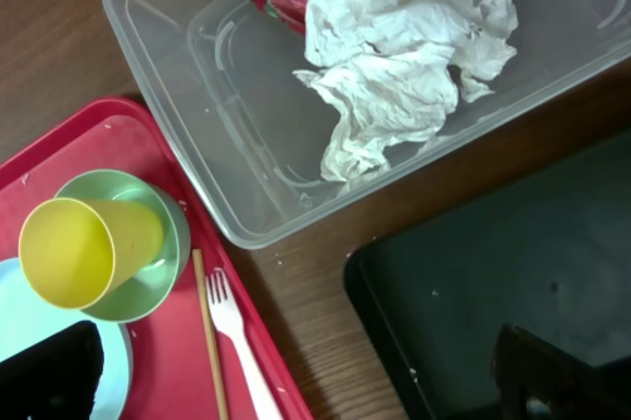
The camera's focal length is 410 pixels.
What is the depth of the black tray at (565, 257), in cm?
29.8
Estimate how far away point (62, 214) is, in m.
0.288
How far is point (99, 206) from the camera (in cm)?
27.3
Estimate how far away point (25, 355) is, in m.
0.073
